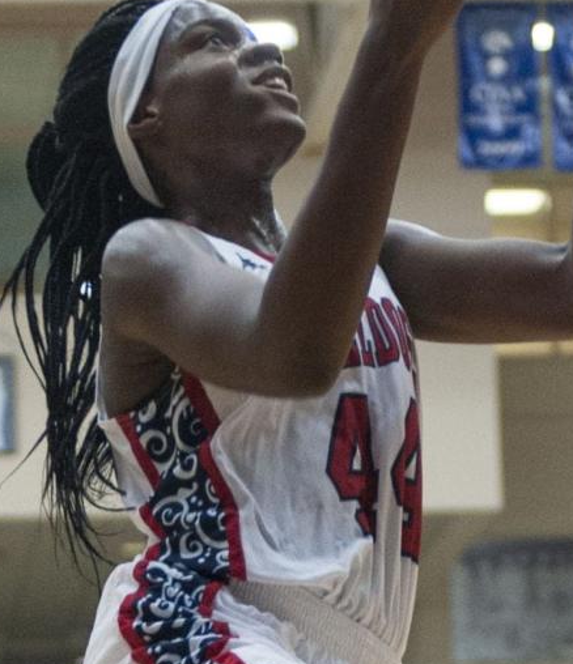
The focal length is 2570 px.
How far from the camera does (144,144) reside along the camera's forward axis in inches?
141

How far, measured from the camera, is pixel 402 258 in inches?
147

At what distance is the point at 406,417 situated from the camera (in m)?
3.41

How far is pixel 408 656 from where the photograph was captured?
2210 cm

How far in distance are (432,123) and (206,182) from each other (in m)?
14.9

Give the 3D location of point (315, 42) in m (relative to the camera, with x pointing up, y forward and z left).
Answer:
(1.98, 17.66, -0.20)

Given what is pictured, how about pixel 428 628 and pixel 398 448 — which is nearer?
pixel 398 448

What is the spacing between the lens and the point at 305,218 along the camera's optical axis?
2.98 metres

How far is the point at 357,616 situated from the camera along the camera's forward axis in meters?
3.32

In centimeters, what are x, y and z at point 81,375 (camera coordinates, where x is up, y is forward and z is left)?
(-6, 378, 30)

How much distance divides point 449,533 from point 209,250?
53.0ft

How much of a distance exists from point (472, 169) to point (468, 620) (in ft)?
21.8

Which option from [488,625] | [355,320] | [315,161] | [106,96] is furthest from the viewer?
[488,625]

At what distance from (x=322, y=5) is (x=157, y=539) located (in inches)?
561

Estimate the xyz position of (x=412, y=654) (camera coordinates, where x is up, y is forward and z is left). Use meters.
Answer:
(-2.76, 21.93, -1.08)

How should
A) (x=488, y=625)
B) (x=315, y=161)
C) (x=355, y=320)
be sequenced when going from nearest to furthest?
(x=355, y=320)
(x=315, y=161)
(x=488, y=625)

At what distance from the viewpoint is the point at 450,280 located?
3.68 metres

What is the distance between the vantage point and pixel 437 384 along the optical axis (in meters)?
17.9

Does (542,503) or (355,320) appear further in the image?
(542,503)

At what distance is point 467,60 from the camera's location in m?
16.2

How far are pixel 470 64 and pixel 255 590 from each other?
43.3 ft

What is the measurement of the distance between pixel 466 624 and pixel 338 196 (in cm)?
1917

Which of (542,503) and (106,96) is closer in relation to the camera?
(106,96)
